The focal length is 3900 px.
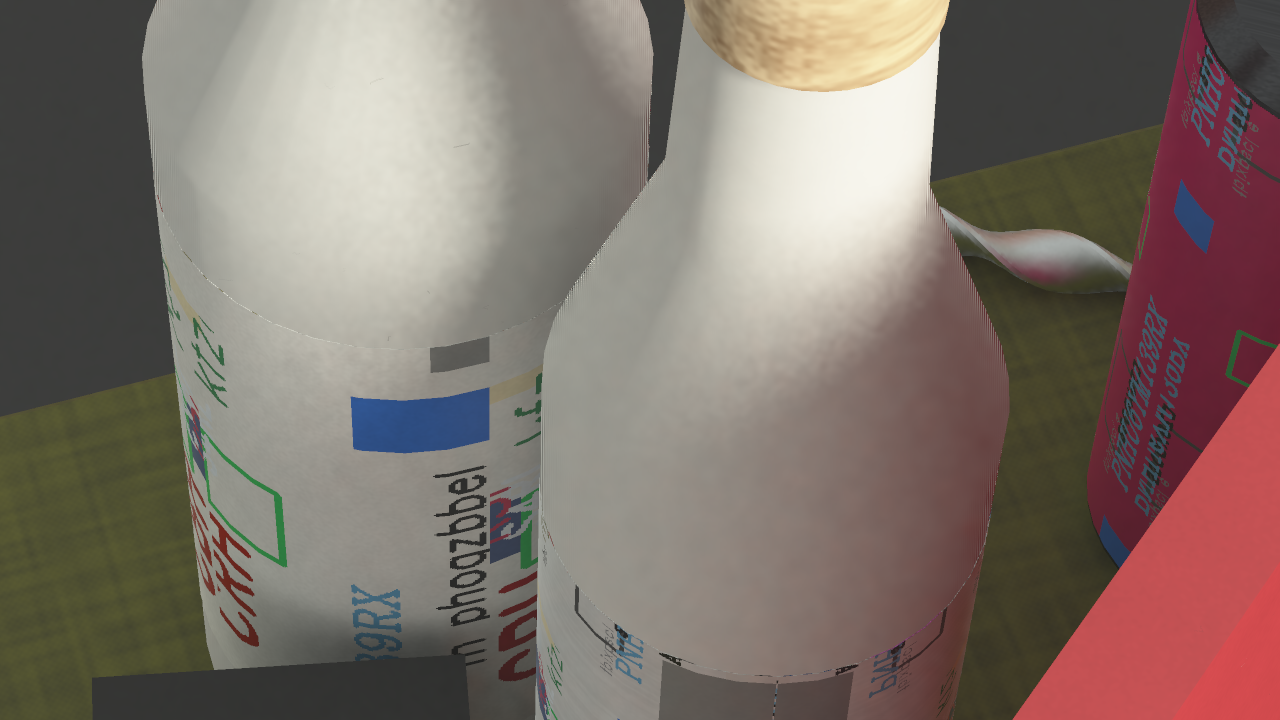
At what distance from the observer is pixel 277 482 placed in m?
0.556

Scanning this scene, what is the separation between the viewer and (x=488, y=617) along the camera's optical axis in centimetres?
58.1

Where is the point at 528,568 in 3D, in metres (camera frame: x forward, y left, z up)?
(0.576, 0.016, -0.031)

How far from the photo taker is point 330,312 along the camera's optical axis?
517mm

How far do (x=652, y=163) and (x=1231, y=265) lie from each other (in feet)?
3.870

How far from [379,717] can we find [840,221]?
148 millimetres

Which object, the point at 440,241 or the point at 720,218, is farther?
the point at 440,241

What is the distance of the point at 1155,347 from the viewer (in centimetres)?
59.8

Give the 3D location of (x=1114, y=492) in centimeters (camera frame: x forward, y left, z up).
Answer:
(63.3, -7.7, -2.2)

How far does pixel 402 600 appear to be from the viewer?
0.573m

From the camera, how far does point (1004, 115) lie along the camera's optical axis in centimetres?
176.5

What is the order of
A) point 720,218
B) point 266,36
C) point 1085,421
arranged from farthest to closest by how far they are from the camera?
point 1085,421
point 266,36
point 720,218

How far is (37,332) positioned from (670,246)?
1.241 meters

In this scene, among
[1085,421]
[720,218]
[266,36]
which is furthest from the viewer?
[1085,421]

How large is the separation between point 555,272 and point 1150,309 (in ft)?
0.381

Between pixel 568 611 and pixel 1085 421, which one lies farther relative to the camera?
pixel 1085 421

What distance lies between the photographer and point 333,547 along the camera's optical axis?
564 millimetres

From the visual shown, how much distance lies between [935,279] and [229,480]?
13.9 cm

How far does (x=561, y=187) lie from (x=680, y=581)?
57mm

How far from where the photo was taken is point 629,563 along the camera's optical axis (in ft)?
1.610

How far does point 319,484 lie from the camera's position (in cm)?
55.2

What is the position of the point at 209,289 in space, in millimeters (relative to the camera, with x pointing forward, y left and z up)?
(530, 58, 10)

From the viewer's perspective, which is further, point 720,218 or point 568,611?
point 568,611
